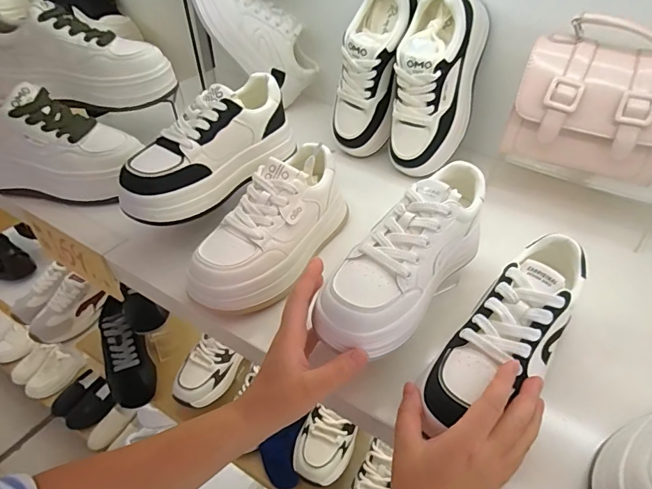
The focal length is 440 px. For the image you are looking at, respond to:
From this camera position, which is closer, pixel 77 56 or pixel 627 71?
pixel 627 71

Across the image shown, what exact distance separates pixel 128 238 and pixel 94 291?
0.555 m

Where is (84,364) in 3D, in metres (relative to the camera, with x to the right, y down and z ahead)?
(-0.821, 0.415, 1.541)

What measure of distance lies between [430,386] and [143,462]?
0.806 ft

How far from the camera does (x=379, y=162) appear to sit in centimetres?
70.9

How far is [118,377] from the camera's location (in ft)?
2.717

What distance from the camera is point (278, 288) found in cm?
48.4

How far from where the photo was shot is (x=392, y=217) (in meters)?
0.401

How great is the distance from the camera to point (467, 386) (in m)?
0.350

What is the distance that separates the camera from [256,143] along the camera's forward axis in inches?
22.22

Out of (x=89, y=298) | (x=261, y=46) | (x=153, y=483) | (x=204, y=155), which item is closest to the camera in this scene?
(x=153, y=483)

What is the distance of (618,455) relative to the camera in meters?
0.329

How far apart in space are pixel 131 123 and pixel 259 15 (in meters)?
0.259

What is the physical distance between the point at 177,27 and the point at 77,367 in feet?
3.772

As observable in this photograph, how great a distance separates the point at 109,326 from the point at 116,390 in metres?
0.122

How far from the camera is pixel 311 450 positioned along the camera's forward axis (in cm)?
66.6

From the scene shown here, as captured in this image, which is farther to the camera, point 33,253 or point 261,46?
point 33,253

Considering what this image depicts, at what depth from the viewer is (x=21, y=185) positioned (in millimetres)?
630

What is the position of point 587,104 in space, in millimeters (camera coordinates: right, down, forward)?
(292, -155, 475)

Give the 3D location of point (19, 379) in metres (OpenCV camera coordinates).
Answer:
(-1.040, 0.467, 1.550)

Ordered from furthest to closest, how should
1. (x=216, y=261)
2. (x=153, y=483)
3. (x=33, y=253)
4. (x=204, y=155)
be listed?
1. (x=33, y=253)
2. (x=204, y=155)
3. (x=216, y=261)
4. (x=153, y=483)

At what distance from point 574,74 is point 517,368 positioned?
34.2 centimetres

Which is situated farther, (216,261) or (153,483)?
(216,261)
